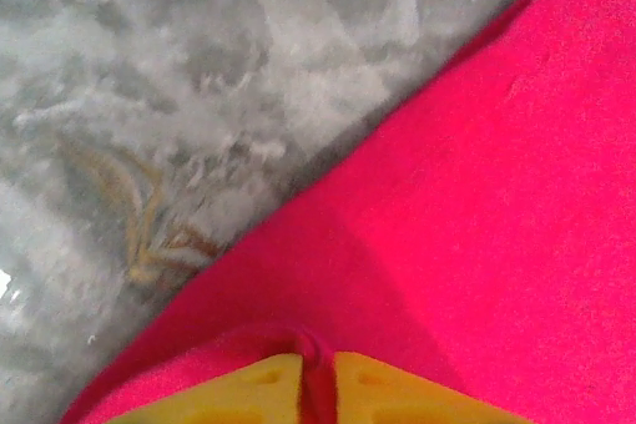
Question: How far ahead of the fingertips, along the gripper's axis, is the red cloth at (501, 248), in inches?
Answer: Looking down the gripper's axis, the fingertips are behind the red cloth at (501, 248) by 1.7 inches.

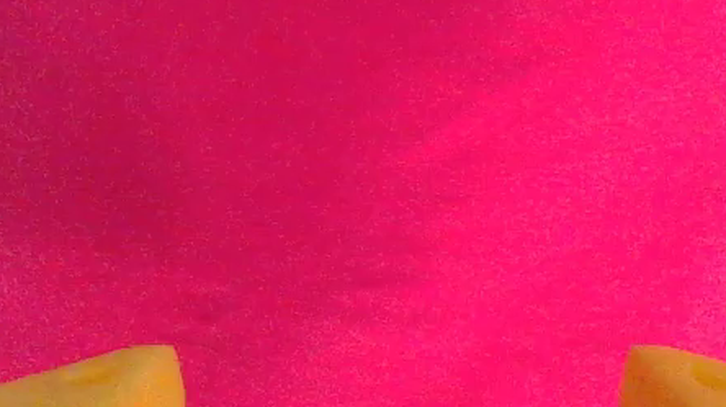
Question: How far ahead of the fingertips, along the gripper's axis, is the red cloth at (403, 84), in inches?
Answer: Looking down the gripper's axis, the fingertips are behind the red cloth at (403, 84) by 3.1 inches.

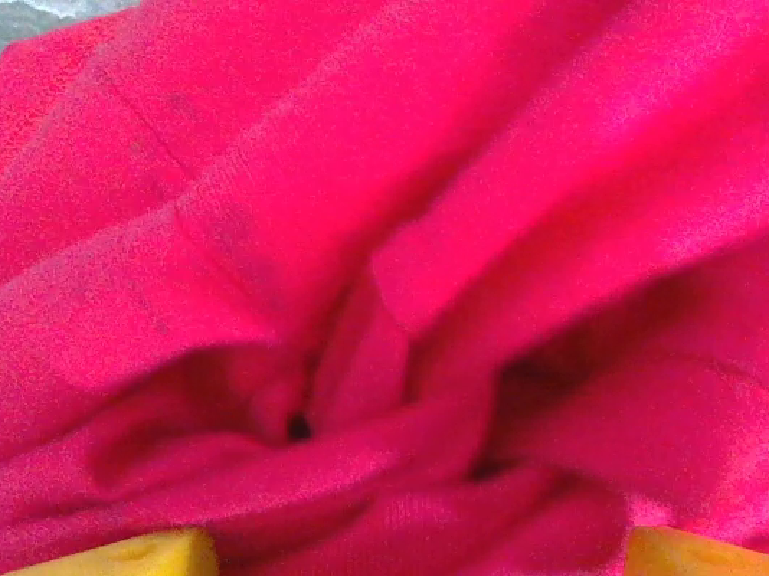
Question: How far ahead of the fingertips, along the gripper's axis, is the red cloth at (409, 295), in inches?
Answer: Looking down the gripper's axis, the fingertips are behind the red cloth at (409, 295) by 0.5 inches.

